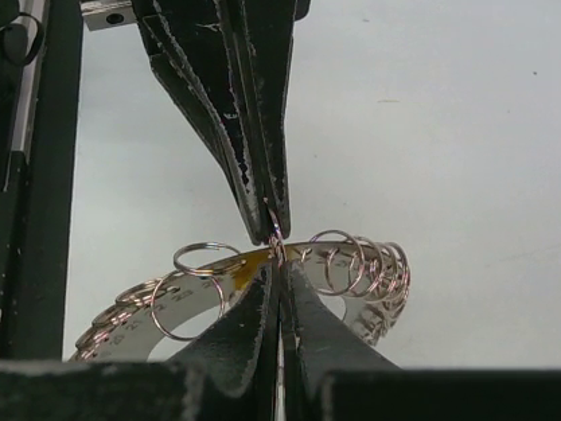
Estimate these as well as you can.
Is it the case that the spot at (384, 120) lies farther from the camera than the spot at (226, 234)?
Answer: yes
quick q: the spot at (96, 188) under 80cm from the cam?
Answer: yes
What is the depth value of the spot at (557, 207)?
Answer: about 52.9cm
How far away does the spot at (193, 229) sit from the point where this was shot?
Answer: about 43.6cm
